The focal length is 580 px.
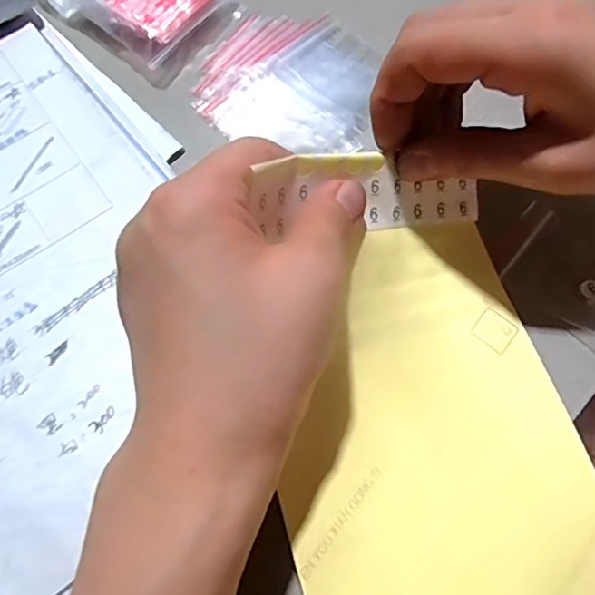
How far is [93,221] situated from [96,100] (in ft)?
0.247

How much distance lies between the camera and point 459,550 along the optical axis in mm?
223

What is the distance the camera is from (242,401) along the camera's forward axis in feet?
0.559

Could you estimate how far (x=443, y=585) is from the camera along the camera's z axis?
21.8cm

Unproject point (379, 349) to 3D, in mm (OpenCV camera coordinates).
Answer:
(35, 22, 243)

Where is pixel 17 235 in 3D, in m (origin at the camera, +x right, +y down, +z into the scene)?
(-0.131, -0.030, 0.278)

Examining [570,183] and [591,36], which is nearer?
[591,36]

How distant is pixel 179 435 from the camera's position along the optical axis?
170mm

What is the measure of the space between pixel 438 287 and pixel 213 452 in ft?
0.441

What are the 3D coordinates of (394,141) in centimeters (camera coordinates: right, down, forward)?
(4.1, -6.5, 23.7)

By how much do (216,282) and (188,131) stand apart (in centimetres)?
16.3

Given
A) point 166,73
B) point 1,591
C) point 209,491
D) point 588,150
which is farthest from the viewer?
point 166,73

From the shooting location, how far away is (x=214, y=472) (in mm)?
166

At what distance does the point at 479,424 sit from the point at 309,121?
17.3cm

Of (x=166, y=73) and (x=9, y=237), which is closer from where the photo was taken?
(x=9, y=237)

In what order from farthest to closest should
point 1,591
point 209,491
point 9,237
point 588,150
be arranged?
point 9,237
point 1,591
point 588,150
point 209,491

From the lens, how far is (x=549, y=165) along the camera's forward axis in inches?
8.01

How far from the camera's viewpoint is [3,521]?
23.3 cm

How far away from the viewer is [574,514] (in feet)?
0.747

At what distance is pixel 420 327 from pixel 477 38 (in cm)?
11.9

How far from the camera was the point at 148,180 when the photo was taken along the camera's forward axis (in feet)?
0.942

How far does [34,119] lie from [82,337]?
12.5cm
